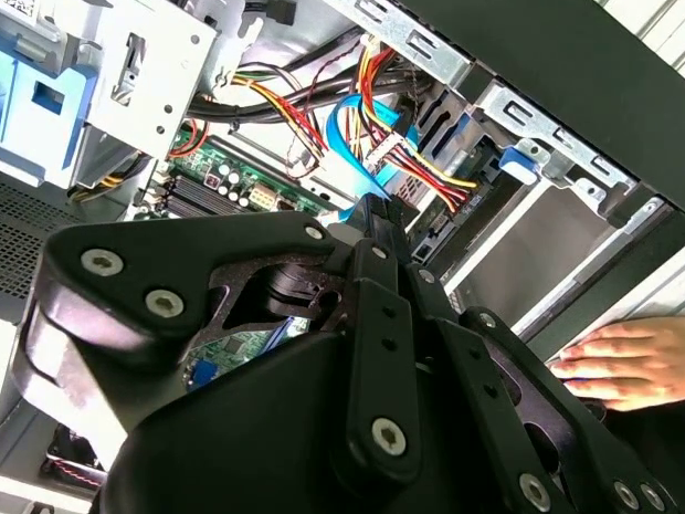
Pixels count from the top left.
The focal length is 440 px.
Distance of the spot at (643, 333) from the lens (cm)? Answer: 42 centimeters
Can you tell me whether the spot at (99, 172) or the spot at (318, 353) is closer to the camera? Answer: the spot at (318, 353)
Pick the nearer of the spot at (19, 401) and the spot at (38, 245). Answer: the spot at (38, 245)
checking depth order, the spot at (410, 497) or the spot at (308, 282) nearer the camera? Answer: the spot at (410, 497)
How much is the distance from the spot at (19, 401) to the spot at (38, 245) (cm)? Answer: 14 centimeters
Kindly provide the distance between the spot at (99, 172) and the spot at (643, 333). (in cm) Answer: 47 centimeters
